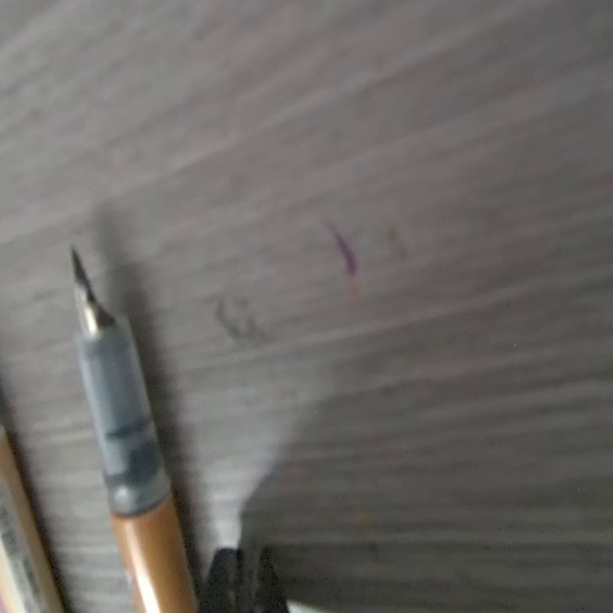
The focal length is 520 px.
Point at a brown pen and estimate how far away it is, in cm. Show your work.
Pixel: (150, 571)
Edge pixels: (104, 477), (164, 464)
Apparent span = √((164 - 104)² + (477 - 464)²) = 61 px
Real span ≈ 1.1 cm
Depth = focal length · real span / apparent span = 520 · 1.1 / 61 = 9.4 cm
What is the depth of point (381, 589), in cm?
8.8
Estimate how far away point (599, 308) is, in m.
0.066
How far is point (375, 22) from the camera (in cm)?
7.0
